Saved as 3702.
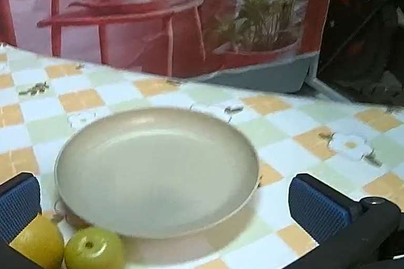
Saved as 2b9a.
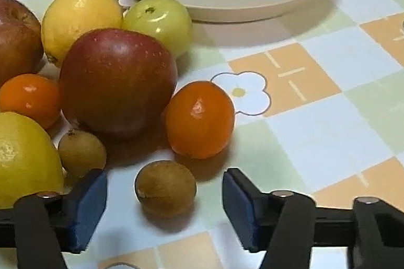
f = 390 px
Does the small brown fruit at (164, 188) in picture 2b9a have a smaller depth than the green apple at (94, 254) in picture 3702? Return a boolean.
true
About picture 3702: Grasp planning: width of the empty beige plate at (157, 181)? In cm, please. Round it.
19
